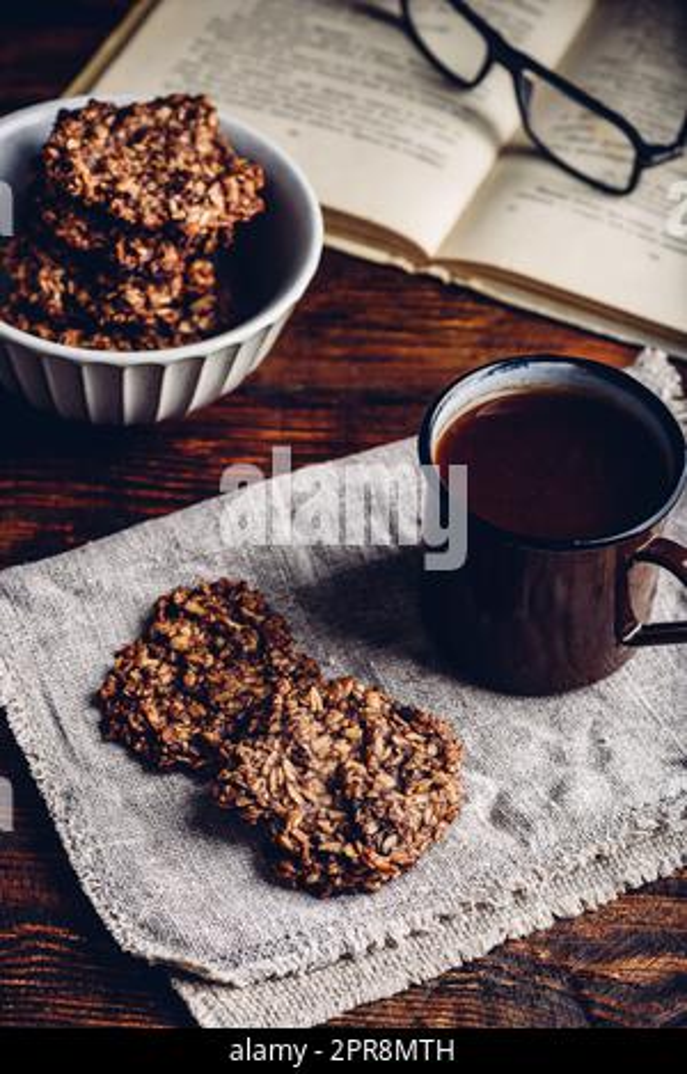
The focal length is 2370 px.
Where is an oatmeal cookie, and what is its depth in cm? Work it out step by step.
Pixel: (344, 784)
Edge pixels: (218, 777), (459, 793)
Apparent span = √((459 − 218)² + (793 − 777)²) = 242 px
Real span ≈ 7.2 cm
Depth = focal length × real span ÷ apparent span = 2370 × 7.2 ÷ 242 = 70.5 cm
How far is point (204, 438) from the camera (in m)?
0.84
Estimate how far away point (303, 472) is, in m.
0.81
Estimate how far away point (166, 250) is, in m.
0.78
